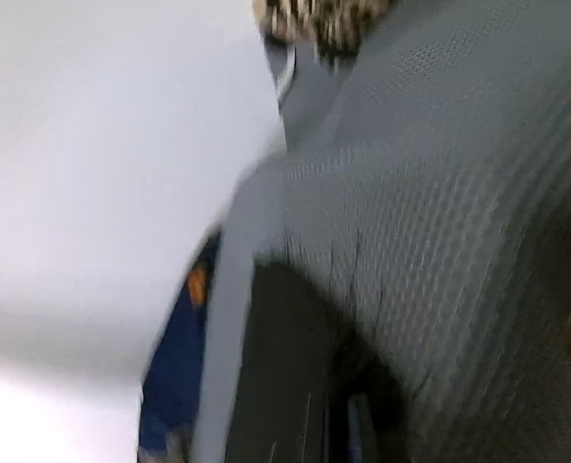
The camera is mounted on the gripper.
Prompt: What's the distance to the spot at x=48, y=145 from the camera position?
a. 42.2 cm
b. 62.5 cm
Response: b

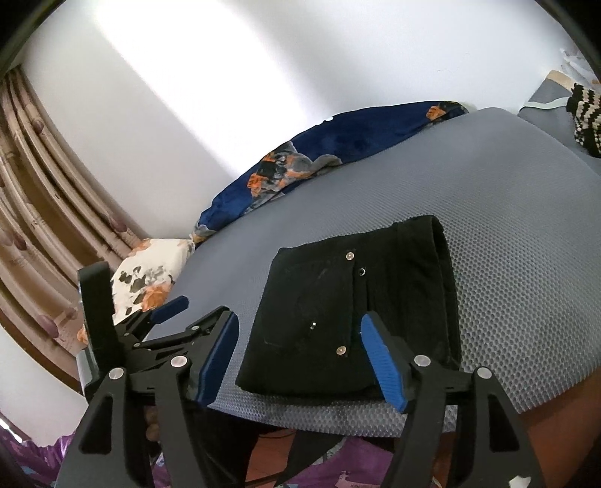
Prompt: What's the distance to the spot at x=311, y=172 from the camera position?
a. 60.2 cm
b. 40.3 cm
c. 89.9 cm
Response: a

